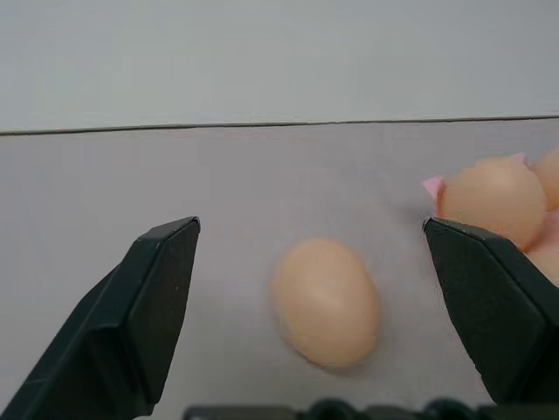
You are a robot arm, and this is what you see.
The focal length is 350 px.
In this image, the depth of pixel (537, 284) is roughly 6.4 cm.
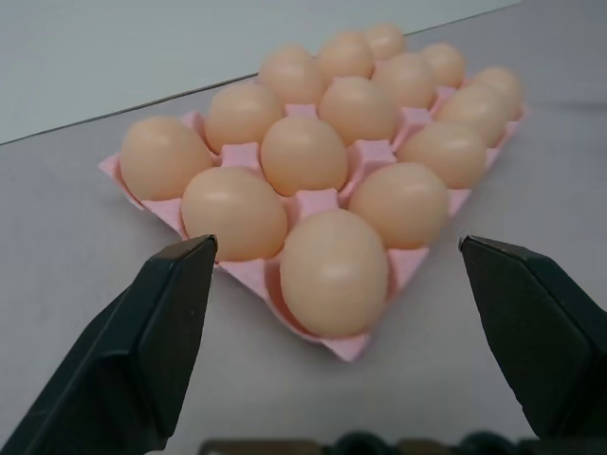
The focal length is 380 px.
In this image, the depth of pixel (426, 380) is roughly 13.7 cm.
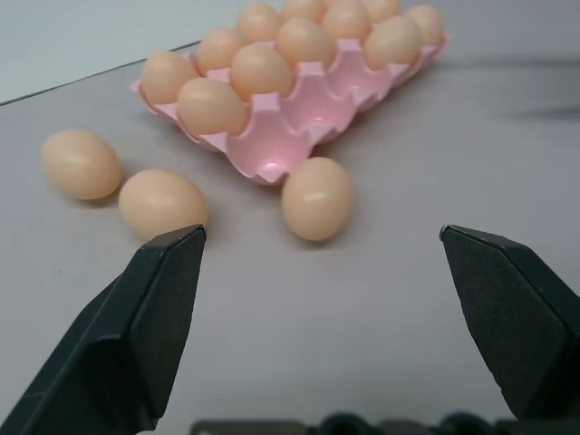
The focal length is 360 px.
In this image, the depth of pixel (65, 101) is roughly 29.5 cm.
